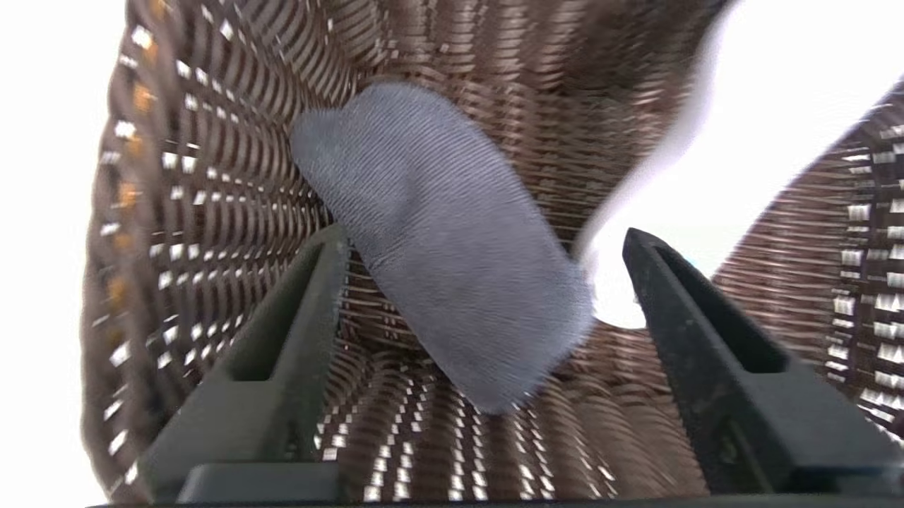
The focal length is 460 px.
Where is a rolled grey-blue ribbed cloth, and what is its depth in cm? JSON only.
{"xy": [453, 248], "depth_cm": 19.5}
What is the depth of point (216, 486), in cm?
6.3
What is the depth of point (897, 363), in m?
0.19
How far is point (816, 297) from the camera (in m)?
0.21
